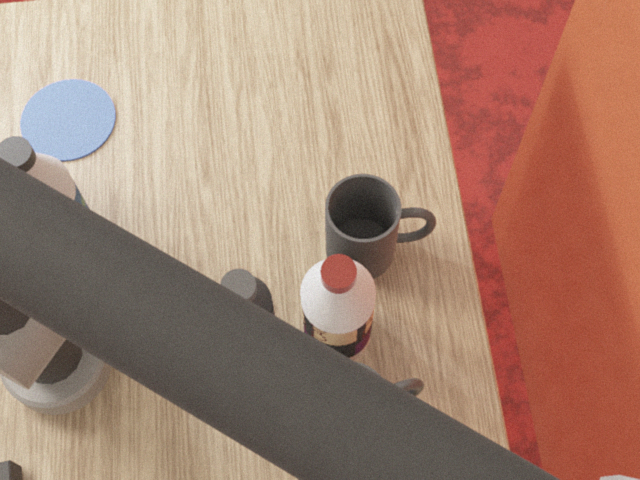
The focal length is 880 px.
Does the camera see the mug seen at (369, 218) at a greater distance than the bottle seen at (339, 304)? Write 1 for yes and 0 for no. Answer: 1
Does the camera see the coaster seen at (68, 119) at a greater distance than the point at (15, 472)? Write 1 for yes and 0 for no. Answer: 1
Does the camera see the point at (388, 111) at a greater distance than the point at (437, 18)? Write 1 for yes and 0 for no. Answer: 0
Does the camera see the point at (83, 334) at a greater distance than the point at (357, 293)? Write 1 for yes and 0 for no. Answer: 0
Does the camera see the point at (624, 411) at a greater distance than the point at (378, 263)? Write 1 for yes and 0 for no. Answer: 1
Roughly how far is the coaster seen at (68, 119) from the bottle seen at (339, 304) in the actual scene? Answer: 41.2 cm
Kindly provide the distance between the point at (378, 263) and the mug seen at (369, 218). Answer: 6.8 cm
